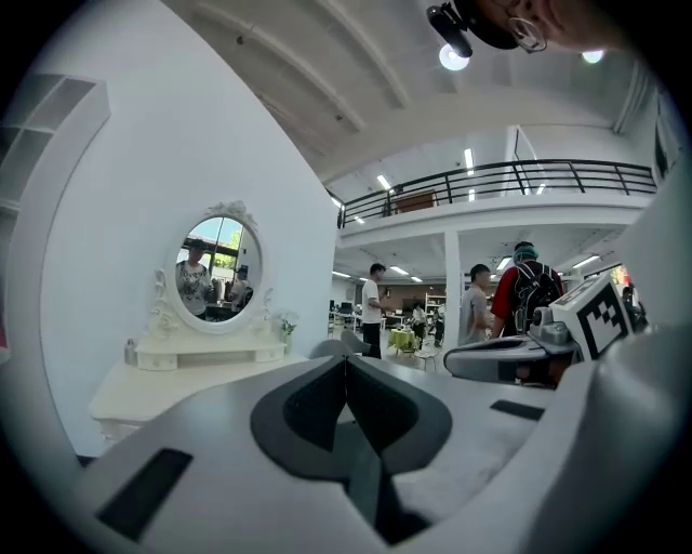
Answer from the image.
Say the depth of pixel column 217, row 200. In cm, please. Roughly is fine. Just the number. 68
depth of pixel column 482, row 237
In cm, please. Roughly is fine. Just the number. 261
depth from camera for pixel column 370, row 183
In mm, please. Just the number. 5103
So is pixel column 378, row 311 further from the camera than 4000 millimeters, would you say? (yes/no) No.
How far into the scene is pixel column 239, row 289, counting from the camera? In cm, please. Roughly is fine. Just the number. 82
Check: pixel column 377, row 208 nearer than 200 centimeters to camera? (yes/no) No.
